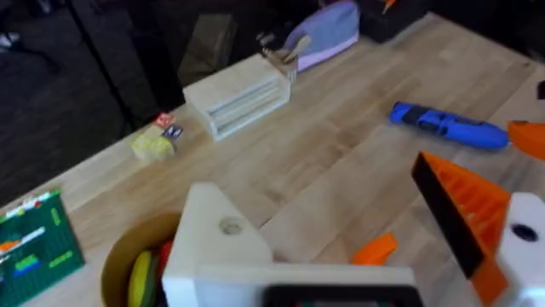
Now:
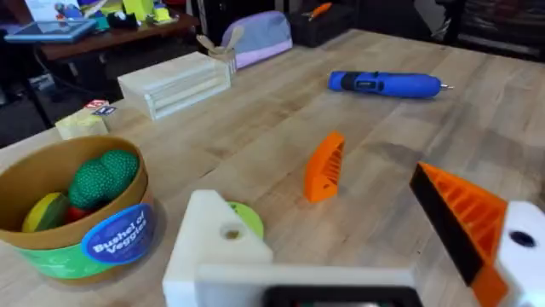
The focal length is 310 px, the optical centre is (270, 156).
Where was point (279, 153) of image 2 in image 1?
[331, 206]
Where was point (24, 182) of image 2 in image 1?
[125, 248]
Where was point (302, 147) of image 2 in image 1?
[354, 201]
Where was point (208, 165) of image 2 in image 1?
[266, 211]
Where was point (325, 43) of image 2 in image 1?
[395, 37]
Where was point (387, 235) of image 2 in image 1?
out of view
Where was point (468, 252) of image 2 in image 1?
on the gripper
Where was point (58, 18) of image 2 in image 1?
out of view
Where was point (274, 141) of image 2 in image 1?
[328, 190]
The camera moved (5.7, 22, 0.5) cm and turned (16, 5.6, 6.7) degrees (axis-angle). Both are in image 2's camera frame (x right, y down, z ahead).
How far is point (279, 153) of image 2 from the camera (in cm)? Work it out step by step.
Match in image 1: (331, 206)
Lens distortion: small
With the camera's turn undone = (331, 206) rotated by (-16, -5.6, -6.7) degrees = (315, 293)
Parallax in y = 293 − 153 = 140 px
Pixels from centre = 293 − 156 = 137 px
Depth = (focal length × move down − pixels from centre × move ahead) / parallax = (310 × 22 − 137 × 0.5) / 140 = (6820 − 68.5) / 140 = 6751.5 / 140 = 48.2 cm
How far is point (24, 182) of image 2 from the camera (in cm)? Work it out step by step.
Match in image 1: (125, 248)
Lens distortion: small
With the camera's turn undone = (125, 248) rotated by (-16, -5.6, -6.7) degrees = (80, 386)
Parallax in y = 386 − 182 = 204 px
Pixels from centre = 386 − 156 = 230 px
Depth = (focal length × move down − pixels from centre × move ahead) / parallax = (310 × 22 − 230 × 0.5) / 204 = (6820 − 115) / 204 = 6705 / 204 = 32.9 cm
